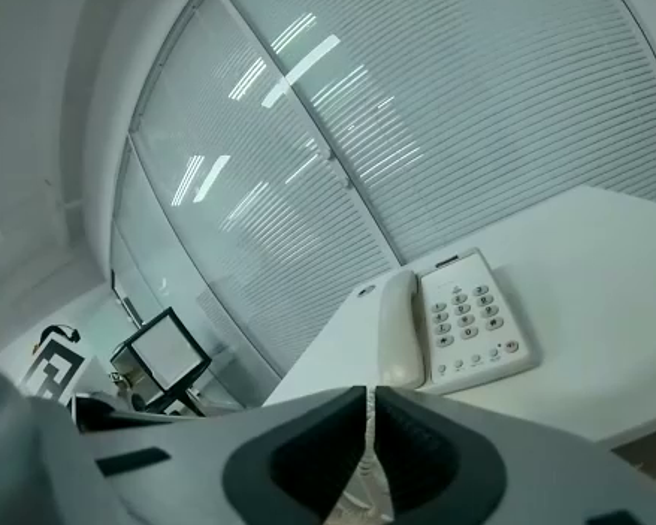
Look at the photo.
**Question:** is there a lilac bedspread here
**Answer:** no

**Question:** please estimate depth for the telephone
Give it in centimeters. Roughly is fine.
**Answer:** 23 cm

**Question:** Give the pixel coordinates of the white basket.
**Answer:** This photo doesn't show any white basket.

